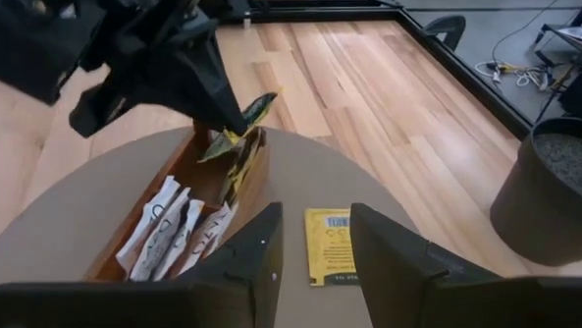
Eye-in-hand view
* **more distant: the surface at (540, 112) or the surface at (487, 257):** The surface at (540, 112)
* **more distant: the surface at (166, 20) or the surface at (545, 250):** The surface at (545, 250)
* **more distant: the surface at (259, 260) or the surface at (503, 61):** The surface at (503, 61)
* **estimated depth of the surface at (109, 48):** 19.1 centimetres
